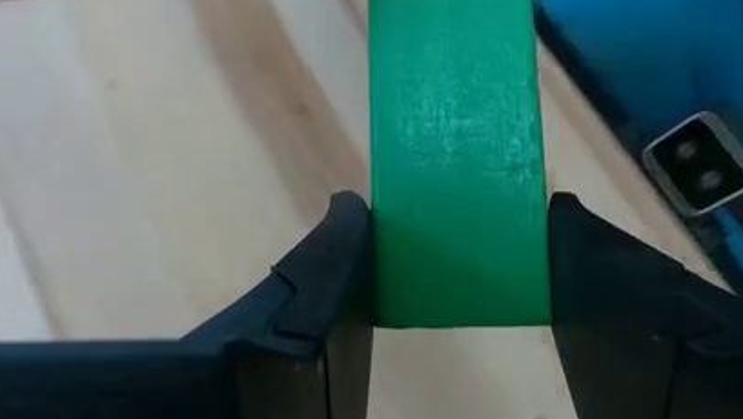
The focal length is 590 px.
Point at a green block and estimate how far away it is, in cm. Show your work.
Location: (458, 152)
Endpoints: (372, 155), (541, 148)
Span in pixels = sqrt((541 - 372)^2 + (155 - 148)^2) = 169 px
Actual span ≈ 2.9 cm
Depth = focal length * actual span / span in pixels = 590 * 2.9 / 169 = 10.1 cm
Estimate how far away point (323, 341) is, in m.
0.061
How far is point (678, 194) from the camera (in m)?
0.301
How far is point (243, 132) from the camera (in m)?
0.252
